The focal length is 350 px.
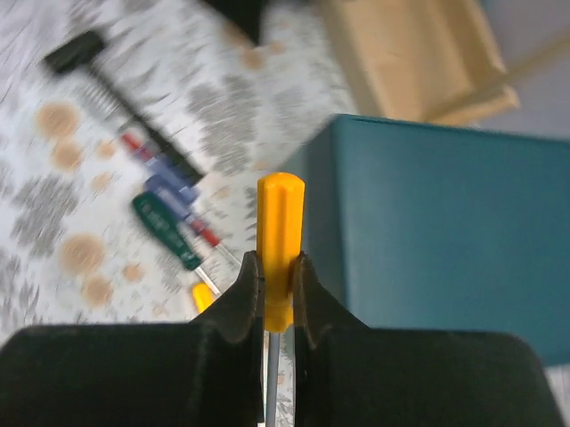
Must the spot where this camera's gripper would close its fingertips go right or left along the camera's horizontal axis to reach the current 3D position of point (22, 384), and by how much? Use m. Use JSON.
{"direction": "left", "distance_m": 0.022}

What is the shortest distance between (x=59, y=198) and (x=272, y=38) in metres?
0.327

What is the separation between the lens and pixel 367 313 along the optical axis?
271mm

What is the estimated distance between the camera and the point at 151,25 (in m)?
0.417

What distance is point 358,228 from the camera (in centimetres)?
28.0

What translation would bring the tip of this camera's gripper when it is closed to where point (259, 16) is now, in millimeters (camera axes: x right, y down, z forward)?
(-16, -155, 85)

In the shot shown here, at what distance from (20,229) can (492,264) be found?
0.459 m

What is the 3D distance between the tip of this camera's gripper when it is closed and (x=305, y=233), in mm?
199

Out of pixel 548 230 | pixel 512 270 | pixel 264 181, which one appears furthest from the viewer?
pixel 548 230

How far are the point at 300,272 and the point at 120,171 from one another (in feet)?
1.091

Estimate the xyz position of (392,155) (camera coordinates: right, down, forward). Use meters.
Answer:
(0.092, -0.054, 0.302)

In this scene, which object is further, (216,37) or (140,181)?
(216,37)

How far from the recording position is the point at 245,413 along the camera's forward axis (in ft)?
0.205

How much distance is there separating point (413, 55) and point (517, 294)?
0.377 m

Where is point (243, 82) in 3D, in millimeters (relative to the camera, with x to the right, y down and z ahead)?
(-53, -172, 443)

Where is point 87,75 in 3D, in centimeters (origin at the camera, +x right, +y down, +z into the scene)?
(-22.1, -15.9, 38.7)

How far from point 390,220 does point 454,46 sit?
1.391 ft

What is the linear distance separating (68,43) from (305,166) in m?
0.288

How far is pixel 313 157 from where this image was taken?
332 millimetres

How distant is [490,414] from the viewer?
0.029 metres

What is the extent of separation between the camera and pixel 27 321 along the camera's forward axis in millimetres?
339

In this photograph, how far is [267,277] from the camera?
11.4 cm

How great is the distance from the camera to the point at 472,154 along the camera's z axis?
12.98 inches

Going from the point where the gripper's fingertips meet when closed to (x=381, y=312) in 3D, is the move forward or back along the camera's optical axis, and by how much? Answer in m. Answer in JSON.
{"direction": "forward", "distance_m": 0.127}

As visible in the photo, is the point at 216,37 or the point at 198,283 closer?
the point at 198,283

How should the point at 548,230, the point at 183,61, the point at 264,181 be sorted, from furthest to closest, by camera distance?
1. the point at 183,61
2. the point at 548,230
3. the point at 264,181
